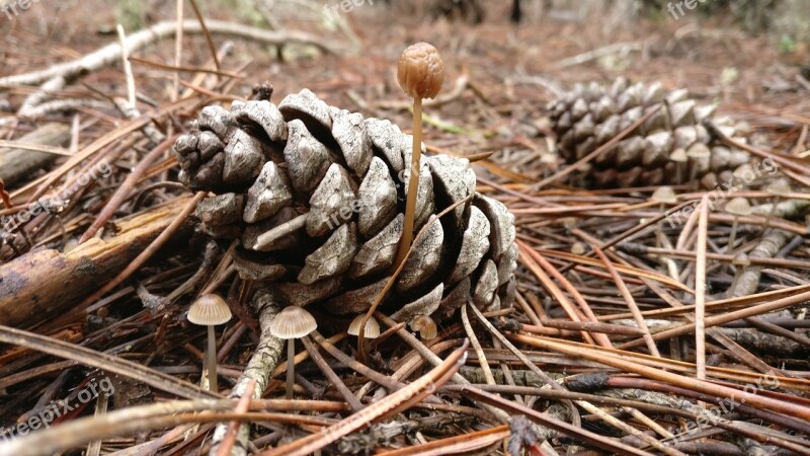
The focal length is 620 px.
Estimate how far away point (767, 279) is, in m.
0.241
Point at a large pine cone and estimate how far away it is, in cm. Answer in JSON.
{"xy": [344, 208], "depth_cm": 17.4}
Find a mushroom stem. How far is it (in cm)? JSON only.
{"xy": [412, 184], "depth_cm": 17.2}
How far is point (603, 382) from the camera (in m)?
0.178
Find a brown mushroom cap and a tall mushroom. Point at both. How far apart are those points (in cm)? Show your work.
Brown mushroom cap: at (420, 71), depth: about 16.3 cm
Tall mushroom: at (416, 87), depth: about 16.6 cm
Gap across the image: about 0.4 cm
Depth gap = 16.6 - 16.3 = 0.3 cm
Total distance = sqrt(gap across the image^2 + depth gap^2) = sqrt(0.4^2 + 0.3^2) = 0.5 cm
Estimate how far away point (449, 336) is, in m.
0.198
